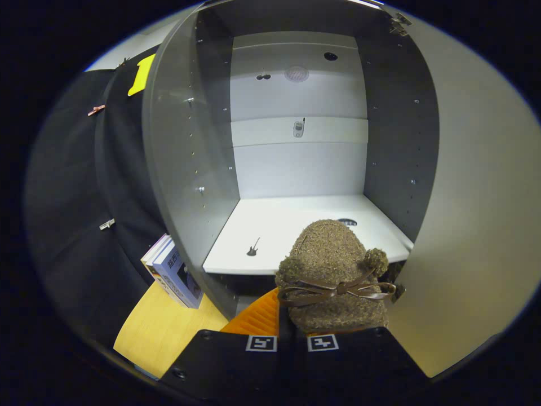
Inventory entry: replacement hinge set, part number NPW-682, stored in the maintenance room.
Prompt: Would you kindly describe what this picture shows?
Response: A fisheye view shows a fuzzy brown object tied with a ribbon in front of a grey cabinet with a white interior, with books on a yellow surface and black fabric to the left.

Prompt: From the spot seen at (182, 152), how far is the dark brown ribbon bow seen at (340, 288)? Report lengths in millimeters. Return JSON.
Response: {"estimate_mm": 248}

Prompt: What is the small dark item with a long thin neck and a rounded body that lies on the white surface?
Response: It is a small guitar-shaped figure, possibly a sticker.

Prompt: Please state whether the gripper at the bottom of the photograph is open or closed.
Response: It appears to be open slightly.

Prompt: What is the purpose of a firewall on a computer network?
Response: A firewall monitors network traffic and blocks connections that its rules do not permit.

Prompt: What distance separates the spot seen at (182, 152) from the camera? Report lengths in millimeters. Return JSON.
Response: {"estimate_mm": 222}

Prompt: Is the dark brown ribbon bow seen at (340, 288) in excess of 160 millimeters from the lens? Return JSON.
Response: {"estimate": false}

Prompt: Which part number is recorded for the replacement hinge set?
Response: The recorded part number is NPW-682.

